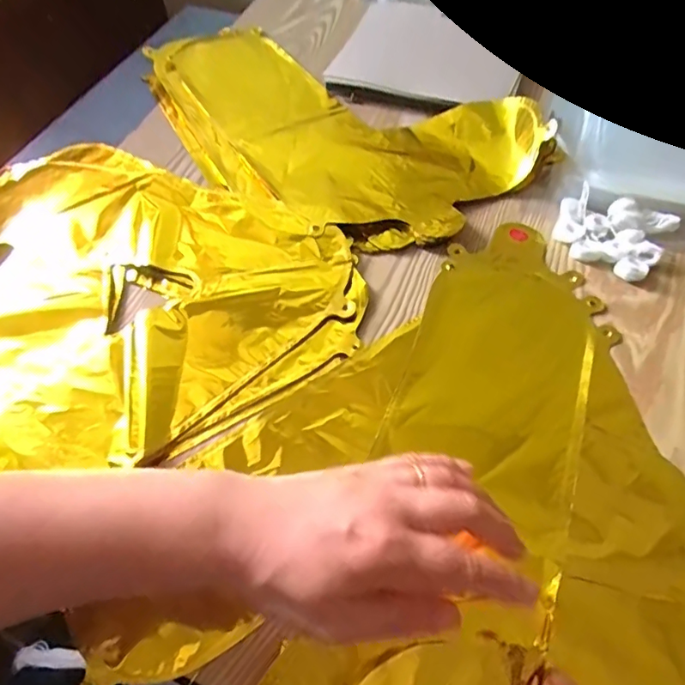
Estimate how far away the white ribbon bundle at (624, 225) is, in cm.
43.2
